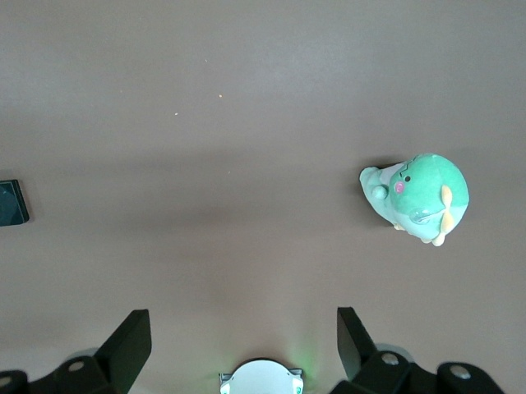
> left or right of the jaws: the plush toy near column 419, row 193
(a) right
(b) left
(a)
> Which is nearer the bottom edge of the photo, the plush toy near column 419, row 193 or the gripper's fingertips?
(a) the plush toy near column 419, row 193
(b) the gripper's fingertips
(b)
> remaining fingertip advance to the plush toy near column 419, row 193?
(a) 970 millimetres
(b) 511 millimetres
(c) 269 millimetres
(c)
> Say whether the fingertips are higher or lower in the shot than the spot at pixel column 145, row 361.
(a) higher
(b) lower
(a)
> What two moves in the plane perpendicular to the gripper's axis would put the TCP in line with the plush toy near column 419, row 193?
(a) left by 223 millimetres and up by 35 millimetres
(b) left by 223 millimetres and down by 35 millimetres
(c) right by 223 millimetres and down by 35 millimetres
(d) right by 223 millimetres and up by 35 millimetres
(d)
